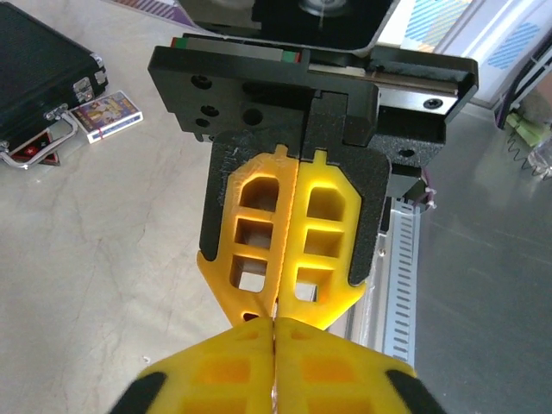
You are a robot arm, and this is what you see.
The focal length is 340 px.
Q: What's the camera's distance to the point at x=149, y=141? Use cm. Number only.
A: 52.0
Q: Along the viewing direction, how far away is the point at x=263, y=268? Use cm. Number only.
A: 10.1
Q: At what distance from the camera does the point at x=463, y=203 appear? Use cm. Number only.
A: 56.1
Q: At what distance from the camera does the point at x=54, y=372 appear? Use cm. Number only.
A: 34.5
